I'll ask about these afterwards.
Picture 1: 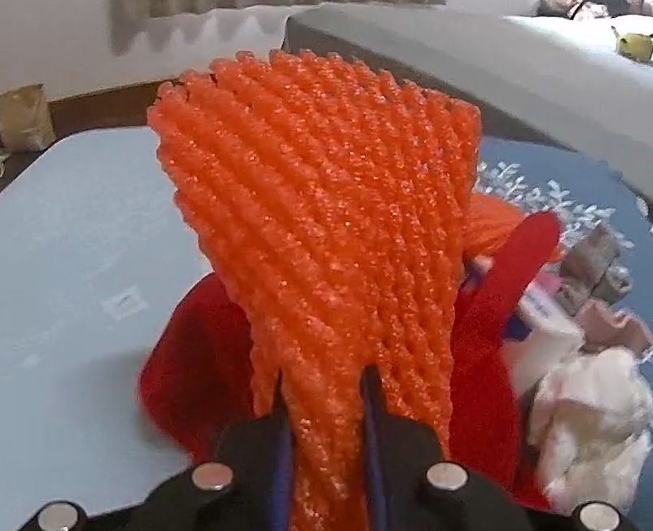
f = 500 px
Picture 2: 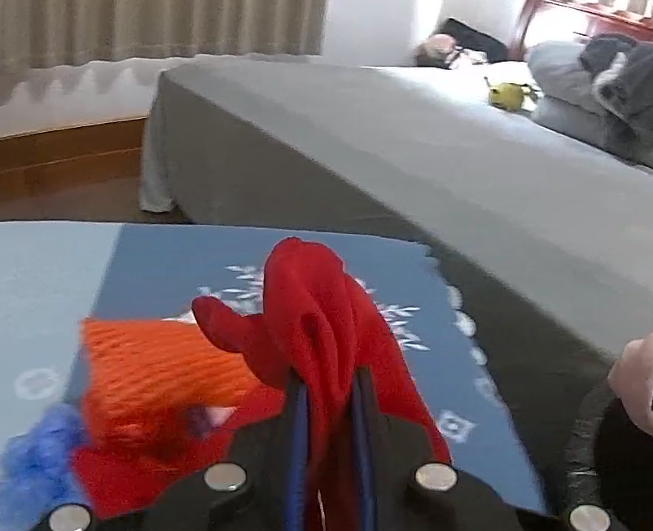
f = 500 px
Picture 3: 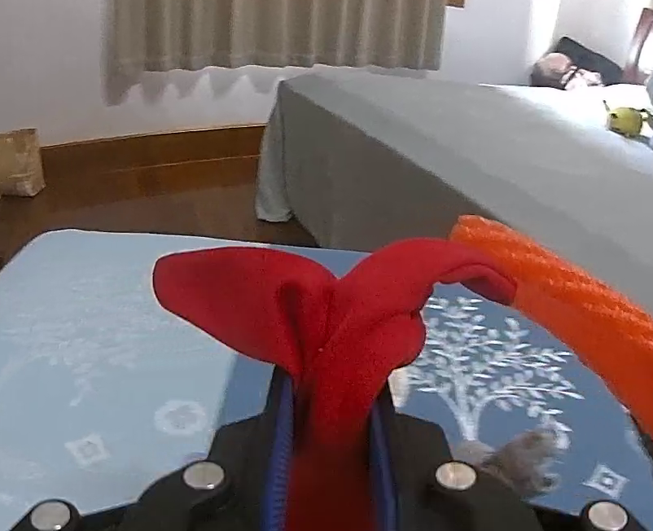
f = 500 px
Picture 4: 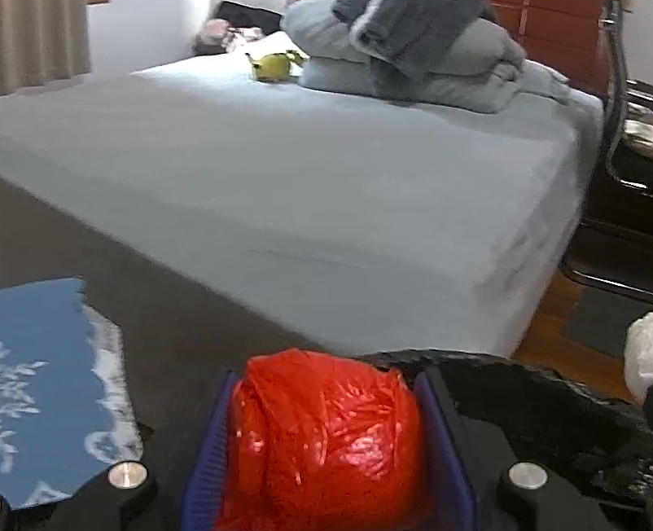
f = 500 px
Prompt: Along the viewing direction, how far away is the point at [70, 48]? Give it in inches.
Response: Estimated at 77.6 inches.

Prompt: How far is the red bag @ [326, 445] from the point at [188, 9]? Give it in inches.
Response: It's about 121.9 inches.

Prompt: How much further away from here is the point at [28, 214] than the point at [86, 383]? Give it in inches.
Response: It's 20.5 inches farther away.

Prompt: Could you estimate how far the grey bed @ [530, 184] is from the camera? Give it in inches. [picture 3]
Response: Roughly 35.5 inches from the viewpoint.

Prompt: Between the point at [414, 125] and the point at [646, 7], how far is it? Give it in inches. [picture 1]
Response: About 118.1 inches.

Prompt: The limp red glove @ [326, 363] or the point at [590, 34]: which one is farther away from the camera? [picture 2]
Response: I'd go with the point at [590, 34].

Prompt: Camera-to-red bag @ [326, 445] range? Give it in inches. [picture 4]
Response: Looks like 3.7 inches.

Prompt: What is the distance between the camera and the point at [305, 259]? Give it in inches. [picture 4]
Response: The point at [305, 259] sits about 23.9 inches away.

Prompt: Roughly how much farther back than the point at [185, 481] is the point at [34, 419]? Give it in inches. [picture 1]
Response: Depth difference is 5.2 inches.

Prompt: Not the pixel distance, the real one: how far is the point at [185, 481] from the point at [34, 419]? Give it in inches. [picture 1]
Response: The distance is about 7.2 inches.

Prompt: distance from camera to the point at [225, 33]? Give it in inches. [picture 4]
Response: Around 102.6 inches.

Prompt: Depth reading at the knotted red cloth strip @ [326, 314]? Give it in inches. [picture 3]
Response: Looks like 4.6 inches.

